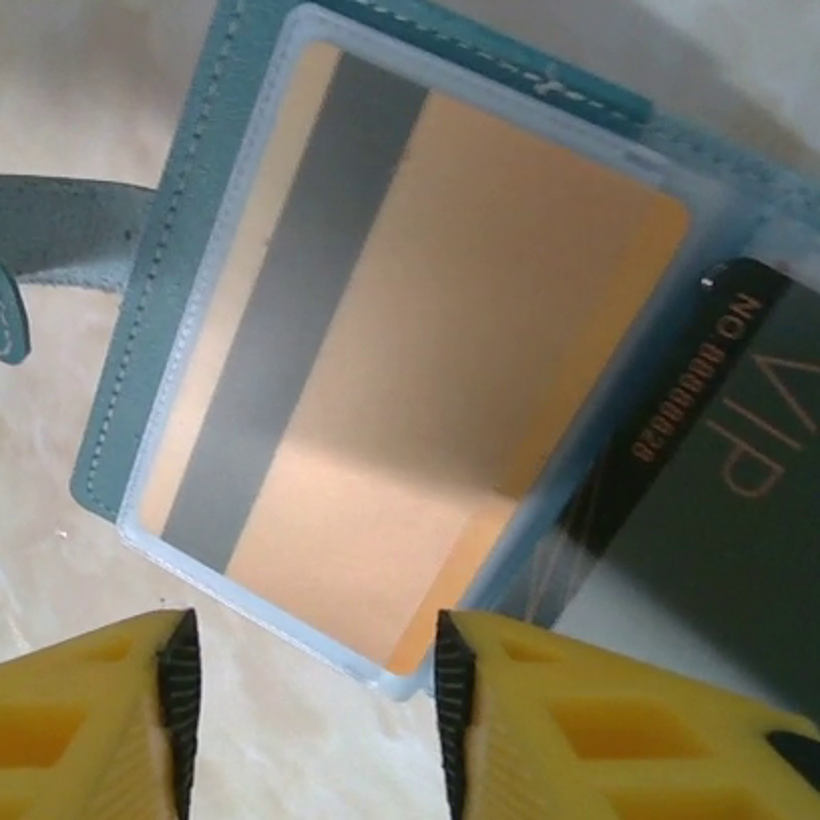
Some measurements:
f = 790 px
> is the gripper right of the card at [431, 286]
no
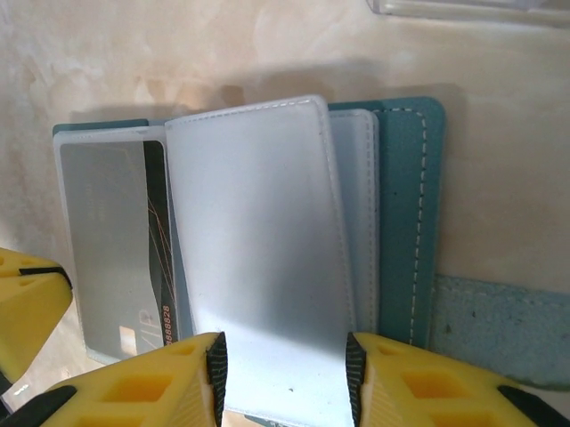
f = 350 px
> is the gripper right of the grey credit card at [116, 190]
yes
